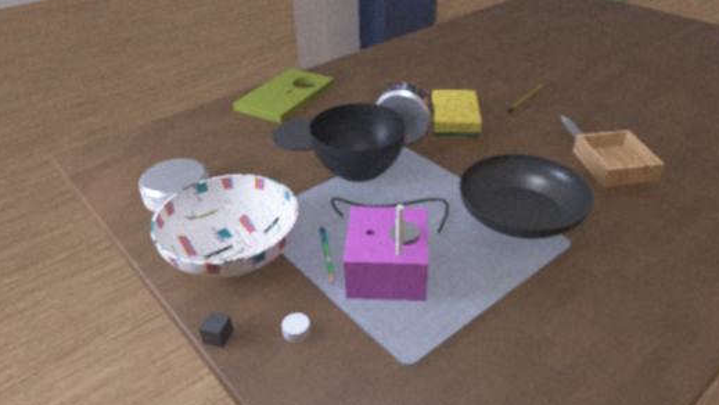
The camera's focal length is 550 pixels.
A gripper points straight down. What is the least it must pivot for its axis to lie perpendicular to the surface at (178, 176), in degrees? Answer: 0
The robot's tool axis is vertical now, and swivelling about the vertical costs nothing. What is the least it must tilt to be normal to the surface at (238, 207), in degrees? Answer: 40
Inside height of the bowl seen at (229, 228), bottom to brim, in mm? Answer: 46
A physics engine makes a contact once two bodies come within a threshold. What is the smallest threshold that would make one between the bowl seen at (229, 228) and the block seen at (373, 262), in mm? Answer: 58
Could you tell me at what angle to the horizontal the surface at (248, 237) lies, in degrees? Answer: 0
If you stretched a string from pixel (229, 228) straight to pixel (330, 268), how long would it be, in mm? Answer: 146
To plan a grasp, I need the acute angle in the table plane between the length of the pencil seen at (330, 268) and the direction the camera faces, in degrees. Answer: 9
